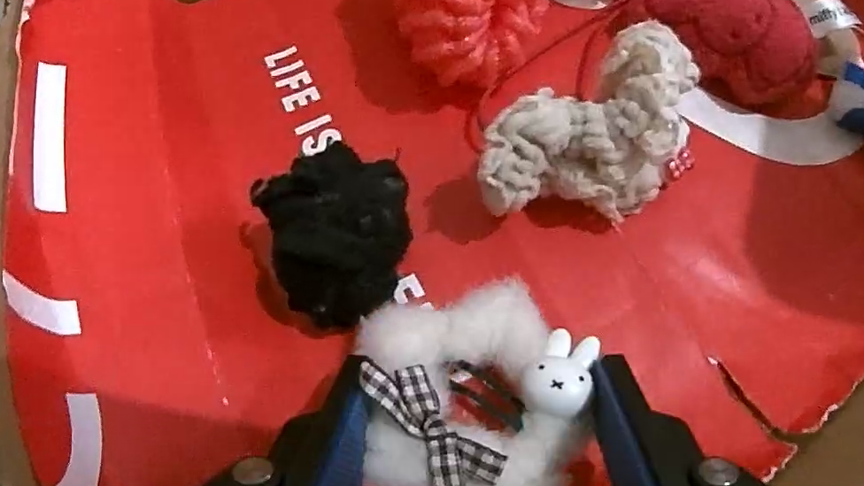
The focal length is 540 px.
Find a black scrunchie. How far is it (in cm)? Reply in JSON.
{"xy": [336, 227], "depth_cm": 11.7}
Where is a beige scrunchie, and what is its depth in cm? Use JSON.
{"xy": [589, 139], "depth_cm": 13.0}
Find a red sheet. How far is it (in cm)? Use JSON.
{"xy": [173, 165], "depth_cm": 13.9}
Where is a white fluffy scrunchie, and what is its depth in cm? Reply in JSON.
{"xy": [482, 466], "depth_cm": 10.0}
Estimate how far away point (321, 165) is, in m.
0.124
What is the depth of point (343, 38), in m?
0.187
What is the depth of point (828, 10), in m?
0.162
